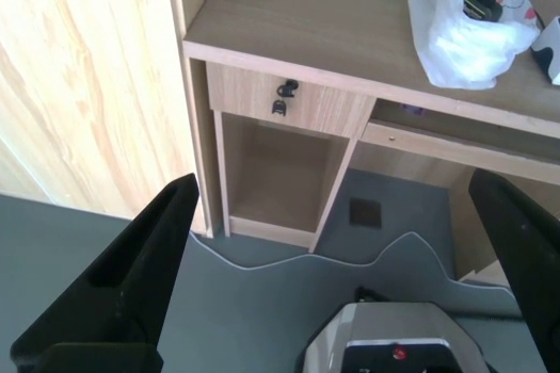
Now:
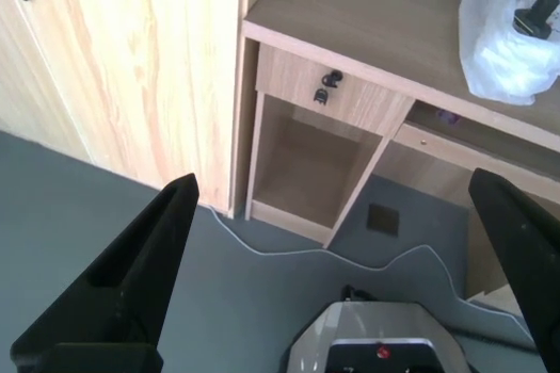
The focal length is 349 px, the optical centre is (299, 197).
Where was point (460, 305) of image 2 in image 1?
[453, 286]
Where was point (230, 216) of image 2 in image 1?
[210, 236]
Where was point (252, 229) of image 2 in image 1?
[232, 246]
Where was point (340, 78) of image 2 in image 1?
[296, 86]
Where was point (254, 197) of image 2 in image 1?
[231, 213]
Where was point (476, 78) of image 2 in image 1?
[434, 68]
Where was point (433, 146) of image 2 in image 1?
[402, 141]
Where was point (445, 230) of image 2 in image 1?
[427, 214]
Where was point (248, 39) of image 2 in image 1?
[192, 60]
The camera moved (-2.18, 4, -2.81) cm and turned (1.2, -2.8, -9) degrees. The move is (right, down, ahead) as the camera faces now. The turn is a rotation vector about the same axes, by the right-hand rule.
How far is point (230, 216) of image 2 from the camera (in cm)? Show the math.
Same point in image 1: (210, 236)
Lens distortion: small
Without the rotation = (210, 236) rotated by (-1.2, 2.8, 9) degrees = (222, 230)
Parallax in y = 230 - 216 = 14 px
Pixels from centre = 230 - 197 = 33 px
Depth = (focal length × move down - pixels from centre × move ahead) / parallax = (349 × 4 - 33 × (-2.81)) / 14 = (1396 - (-92.73)) / 14 = 1488.73 / 14 = 106.3 cm
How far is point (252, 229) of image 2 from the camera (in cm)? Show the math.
Same point in image 1: (232, 246)
Lens distortion: small
Without the rotation = (232, 246) rotated by (-1.2, 2.8, 9) degrees = (242, 243)
Parallax in y = 243 - 229 = 14 px
Pixels from centre = 243 - 197 = 46 px
Depth = (focal length × move down - pixels from centre × move ahead) / parallax = (349 × 4 - 46 × (-2.81)) / 14 = (1396 - (-129.26)) / 14 = 1525.26 / 14 = 108.9 cm
